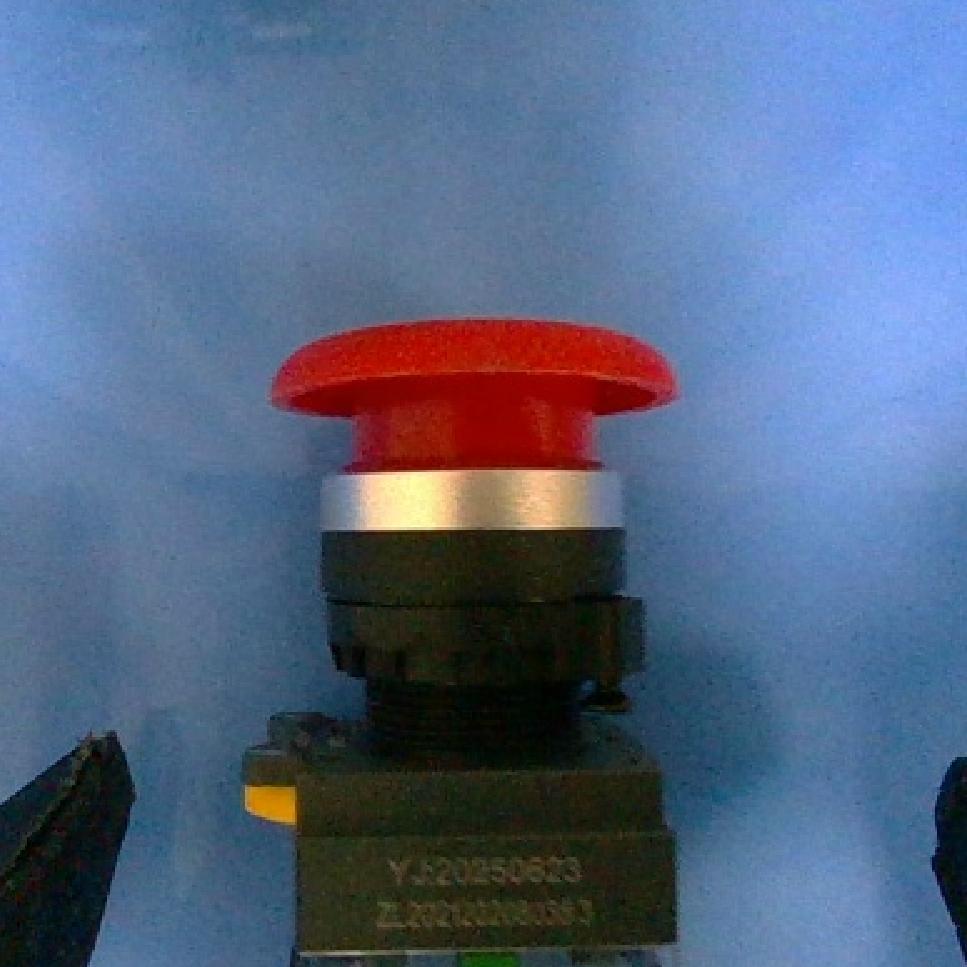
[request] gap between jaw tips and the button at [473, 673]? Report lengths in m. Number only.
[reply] 0.016
